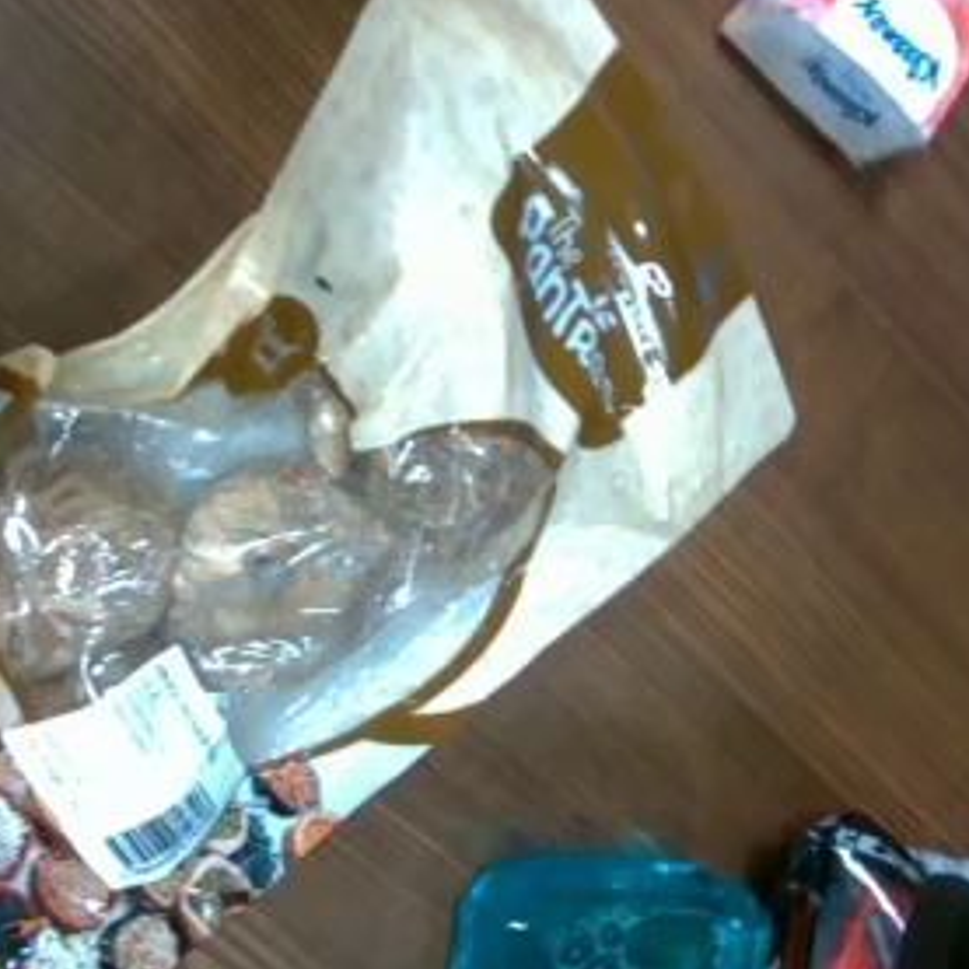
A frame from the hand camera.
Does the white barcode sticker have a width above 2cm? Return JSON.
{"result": true}
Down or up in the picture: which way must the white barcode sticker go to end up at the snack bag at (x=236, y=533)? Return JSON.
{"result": "up"}
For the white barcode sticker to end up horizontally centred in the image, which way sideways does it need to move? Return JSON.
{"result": "right"}
